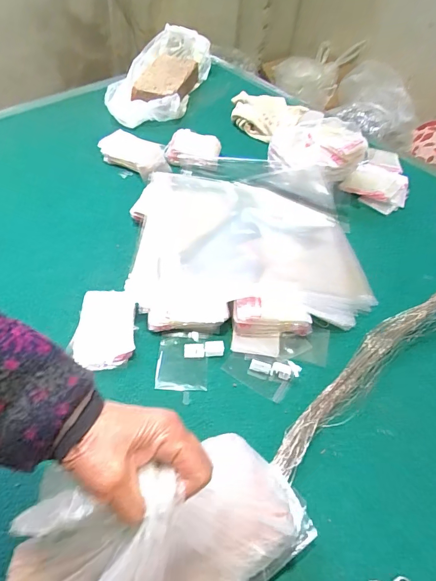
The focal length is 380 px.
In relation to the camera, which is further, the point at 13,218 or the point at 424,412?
the point at 13,218

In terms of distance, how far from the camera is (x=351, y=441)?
478 millimetres

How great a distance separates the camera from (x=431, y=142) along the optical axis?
1.26 metres

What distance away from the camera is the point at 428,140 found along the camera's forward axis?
127.3cm

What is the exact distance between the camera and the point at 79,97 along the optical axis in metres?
0.95

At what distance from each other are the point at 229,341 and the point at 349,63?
1692 millimetres

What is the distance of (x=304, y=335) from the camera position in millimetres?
567

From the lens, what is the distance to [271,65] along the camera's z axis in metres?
1.72

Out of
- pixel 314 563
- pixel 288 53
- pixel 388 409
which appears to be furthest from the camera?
pixel 288 53

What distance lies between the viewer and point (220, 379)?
0.52m

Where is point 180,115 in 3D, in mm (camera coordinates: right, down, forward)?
(-94, -434, 945)

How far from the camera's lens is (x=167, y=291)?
22.53 inches

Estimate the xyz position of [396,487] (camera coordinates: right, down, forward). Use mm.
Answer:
(210, 232, 449)

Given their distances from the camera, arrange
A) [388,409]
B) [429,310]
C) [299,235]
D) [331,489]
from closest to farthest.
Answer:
[331,489], [388,409], [429,310], [299,235]

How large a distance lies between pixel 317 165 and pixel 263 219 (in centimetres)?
13.7

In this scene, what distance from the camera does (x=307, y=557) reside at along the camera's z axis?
1.318 feet

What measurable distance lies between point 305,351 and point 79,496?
1.239 feet

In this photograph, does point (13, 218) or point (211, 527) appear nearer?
point (211, 527)

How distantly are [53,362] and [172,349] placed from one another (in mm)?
288

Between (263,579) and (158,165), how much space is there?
0.71 m

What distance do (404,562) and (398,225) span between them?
1.862ft

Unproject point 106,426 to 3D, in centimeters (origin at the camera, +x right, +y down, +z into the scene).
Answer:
(-7.4, 9.0, 25.1)

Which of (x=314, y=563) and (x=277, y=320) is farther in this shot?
(x=277, y=320)
